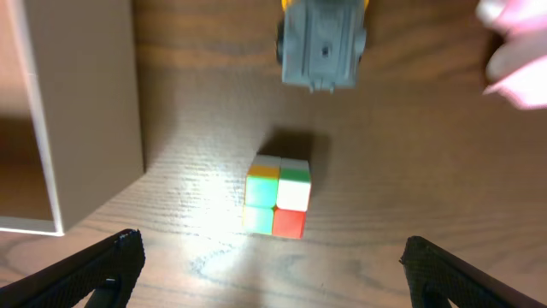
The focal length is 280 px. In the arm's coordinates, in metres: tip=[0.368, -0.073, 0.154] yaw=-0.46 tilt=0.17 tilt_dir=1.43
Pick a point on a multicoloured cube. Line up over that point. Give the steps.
Multicoloured cube: at (278, 185)
Spot straight below the gripper: (281, 144)
Offset right in the picture: about -0.001 m
Offset up in the picture: about -0.020 m
Picture right, in the arm's axes = (cos(yaw), sin(yaw)) = (cos(-0.46), sin(-0.46)) = (0.896, -0.444)
Picture up, in the arm's axes = (-sin(yaw), cos(yaw)) = (0.444, 0.896)
Move = offset right * picture right + offset up * picture up = -0.001 * (0.896, -0.444) + (-0.020) * (0.444, 0.896) = (-0.010, -0.017) m
New position = tip + move = (0.368, -0.073) + (-0.010, -0.017) = (0.358, -0.090) m
Length of the move = sqrt((-0.010)^2 + (-0.017)^2) = 0.01972 m
Lined up already (within 0.02 m)? 0.01972 < 0.02, so yes
